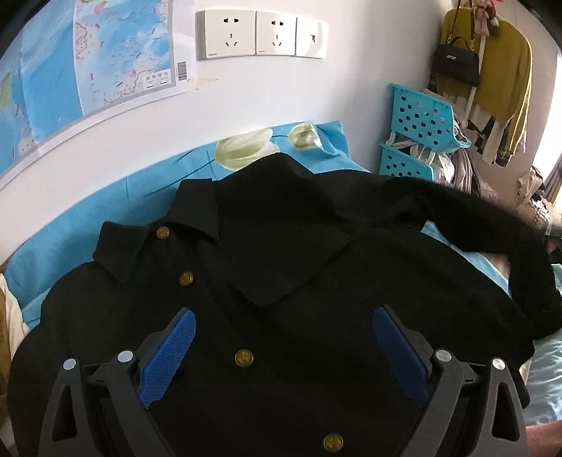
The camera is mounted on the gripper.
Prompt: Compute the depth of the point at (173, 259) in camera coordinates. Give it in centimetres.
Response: Estimated at 18.9cm.

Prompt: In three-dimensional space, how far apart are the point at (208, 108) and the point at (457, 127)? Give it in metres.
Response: Roughly 0.671m.

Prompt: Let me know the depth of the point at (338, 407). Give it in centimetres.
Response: I'd estimate 11.0cm.

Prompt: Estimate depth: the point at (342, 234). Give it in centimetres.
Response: It's 20.9cm away.

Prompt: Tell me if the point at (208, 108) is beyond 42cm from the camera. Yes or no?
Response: no

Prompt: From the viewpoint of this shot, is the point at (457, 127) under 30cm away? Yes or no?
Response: no

